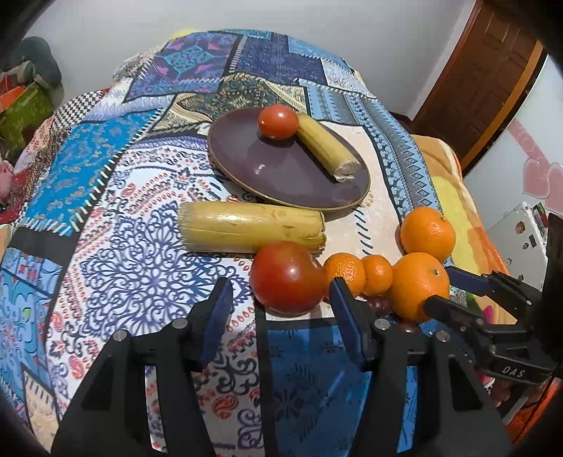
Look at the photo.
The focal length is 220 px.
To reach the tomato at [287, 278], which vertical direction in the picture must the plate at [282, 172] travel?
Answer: Down
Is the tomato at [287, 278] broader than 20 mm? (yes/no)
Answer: Yes
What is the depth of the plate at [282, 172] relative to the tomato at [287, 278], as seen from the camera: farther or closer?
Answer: Farther
